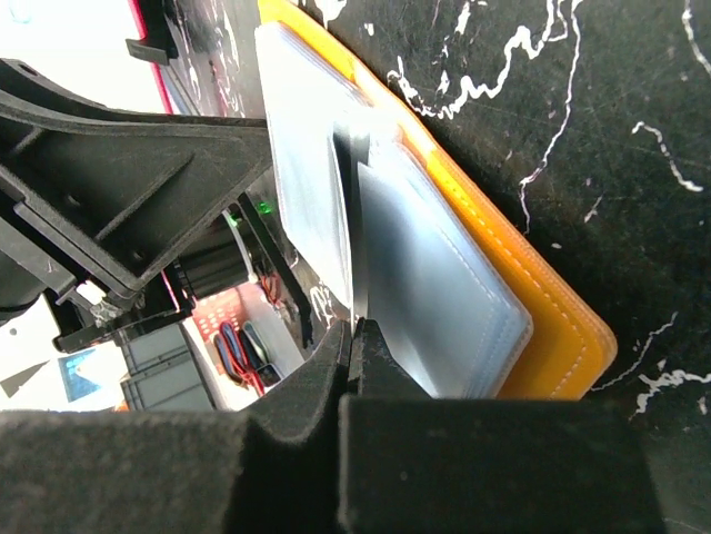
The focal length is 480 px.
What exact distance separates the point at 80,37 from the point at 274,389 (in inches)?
15.51

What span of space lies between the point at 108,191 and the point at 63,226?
21 mm

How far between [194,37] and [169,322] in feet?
0.651

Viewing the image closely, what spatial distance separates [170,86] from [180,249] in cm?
30.4

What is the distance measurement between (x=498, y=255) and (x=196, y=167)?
14.2 centimetres

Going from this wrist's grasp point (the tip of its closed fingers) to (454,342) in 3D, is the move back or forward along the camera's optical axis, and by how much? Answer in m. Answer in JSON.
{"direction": "back", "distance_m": 0.038}

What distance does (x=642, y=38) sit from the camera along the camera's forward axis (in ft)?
0.207

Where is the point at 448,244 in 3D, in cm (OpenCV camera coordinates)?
(2.0, -0.5, 10.4)

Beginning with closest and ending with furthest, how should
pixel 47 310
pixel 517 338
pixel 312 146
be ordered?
1. pixel 517 338
2. pixel 312 146
3. pixel 47 310

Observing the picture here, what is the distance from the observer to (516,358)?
98 millimetres

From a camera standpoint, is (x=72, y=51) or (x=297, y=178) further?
(x=72, y=51)

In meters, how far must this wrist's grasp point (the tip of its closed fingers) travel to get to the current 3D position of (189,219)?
0.096

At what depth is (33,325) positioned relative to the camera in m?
0.353

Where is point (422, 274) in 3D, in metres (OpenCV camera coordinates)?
(0.016, 0.002, 0.117)

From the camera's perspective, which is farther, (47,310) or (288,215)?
(47,310)

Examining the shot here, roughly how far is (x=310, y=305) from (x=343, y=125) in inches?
8.74

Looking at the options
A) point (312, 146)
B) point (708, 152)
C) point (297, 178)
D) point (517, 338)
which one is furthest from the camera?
point (297, 178)

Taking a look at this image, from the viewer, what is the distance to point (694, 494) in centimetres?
8.4

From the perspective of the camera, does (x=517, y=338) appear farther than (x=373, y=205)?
No

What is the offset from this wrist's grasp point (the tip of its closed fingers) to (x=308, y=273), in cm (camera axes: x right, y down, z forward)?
(-2.8, -1.5, 14.6)

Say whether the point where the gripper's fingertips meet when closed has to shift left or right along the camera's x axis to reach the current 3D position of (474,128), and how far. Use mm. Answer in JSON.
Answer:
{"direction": "right", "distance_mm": 26}

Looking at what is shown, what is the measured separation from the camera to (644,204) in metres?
0.072

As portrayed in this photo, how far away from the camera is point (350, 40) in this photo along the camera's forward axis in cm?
13.6

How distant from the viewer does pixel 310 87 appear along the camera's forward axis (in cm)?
14.0

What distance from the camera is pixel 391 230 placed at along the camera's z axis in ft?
0.413

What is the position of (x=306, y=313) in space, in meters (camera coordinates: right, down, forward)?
(-0.035, 0.033, 0.350)

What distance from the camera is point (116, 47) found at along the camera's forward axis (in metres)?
0.377
